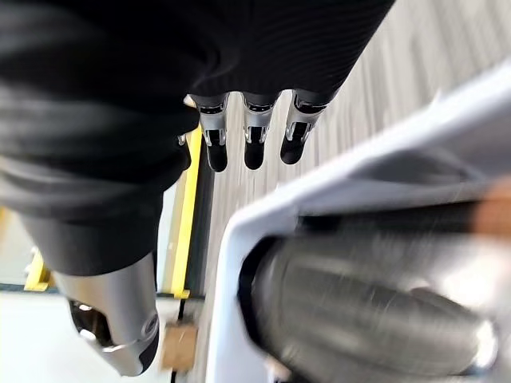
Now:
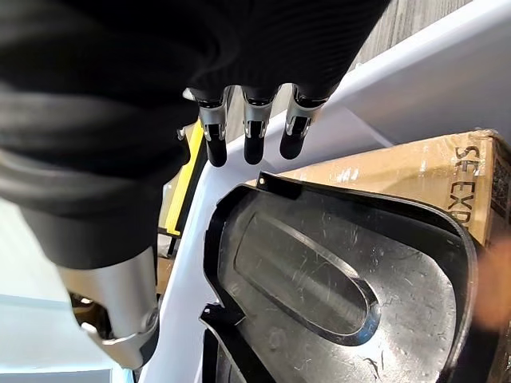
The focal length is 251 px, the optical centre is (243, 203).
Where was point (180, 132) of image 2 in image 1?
on the gripper
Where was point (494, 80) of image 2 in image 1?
out of view
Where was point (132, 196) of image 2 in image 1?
on the gripper
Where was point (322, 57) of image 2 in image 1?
on the gripper
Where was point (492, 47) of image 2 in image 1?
out of view
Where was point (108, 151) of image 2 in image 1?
on the gripper
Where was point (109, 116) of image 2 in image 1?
on the gripper
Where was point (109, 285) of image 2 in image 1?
on the gripper
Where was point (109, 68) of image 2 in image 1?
on the gripper
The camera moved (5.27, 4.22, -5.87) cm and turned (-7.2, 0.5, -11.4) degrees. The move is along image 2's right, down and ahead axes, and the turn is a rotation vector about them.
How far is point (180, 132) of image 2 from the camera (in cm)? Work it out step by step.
In image 1: it moves with the camera, so can't triangulate
Depth ≈ 6.4 cm
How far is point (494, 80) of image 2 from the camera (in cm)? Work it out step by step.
In image 1: out of view, so can't triangulate
Depth ≈ 15.3 cm
